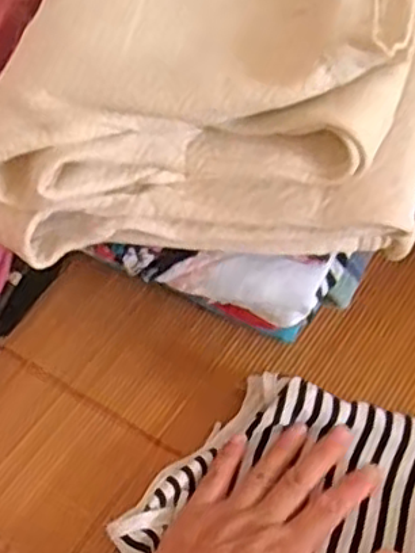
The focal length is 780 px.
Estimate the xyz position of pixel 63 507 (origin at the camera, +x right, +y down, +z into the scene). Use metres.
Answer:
(-0.091, 0.145, 0.477)

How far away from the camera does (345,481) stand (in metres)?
0.454

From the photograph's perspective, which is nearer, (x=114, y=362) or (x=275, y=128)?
(x=275, y=128)

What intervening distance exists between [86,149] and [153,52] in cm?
6.4

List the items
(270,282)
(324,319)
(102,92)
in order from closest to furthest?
(102,92) < (270,282) < (324,319)

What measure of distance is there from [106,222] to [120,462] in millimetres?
157

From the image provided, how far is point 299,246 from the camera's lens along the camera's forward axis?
44.3cm

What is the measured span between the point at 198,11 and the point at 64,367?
0.815ft

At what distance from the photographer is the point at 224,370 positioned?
1.753 ft

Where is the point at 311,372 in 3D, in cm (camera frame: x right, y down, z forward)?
(7.0, 6.5, 52.5)

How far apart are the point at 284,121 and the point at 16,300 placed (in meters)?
0.254

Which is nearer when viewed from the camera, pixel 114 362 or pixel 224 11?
pixel 224 11

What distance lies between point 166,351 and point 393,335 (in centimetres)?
15.8

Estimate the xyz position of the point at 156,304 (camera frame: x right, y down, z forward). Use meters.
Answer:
(-0.037, 0.021, 0.575)

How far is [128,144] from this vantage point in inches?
16.99

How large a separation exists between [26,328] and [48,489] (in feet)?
0.427

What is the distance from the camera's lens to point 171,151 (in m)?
0.442

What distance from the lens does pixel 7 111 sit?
0.436 metres

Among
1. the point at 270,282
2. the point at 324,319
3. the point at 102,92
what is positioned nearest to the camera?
the point at 102,92

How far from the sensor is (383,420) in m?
0.471

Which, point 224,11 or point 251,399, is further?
point 251,399

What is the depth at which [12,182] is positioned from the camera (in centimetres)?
43.7

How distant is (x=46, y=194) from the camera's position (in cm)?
42.2
